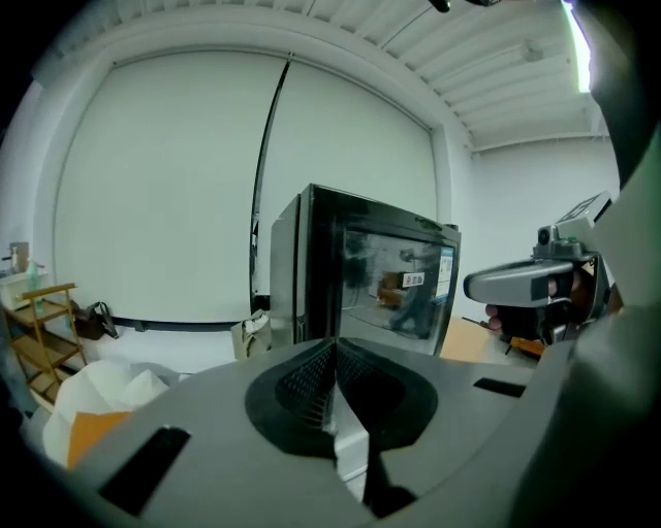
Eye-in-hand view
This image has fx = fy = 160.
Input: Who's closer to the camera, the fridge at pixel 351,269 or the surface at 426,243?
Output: Pretty sure it's the fridge at pixel 351,269.
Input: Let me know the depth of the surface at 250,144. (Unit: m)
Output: Somewhere near 0.733 m.
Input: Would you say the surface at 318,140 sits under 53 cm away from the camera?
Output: no
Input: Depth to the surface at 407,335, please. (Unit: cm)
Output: Roughly 22.7 cm.
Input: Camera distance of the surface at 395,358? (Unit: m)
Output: Estimated at 0.075 m.
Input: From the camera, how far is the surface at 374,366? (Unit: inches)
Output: I'd estimate 2.9 in.
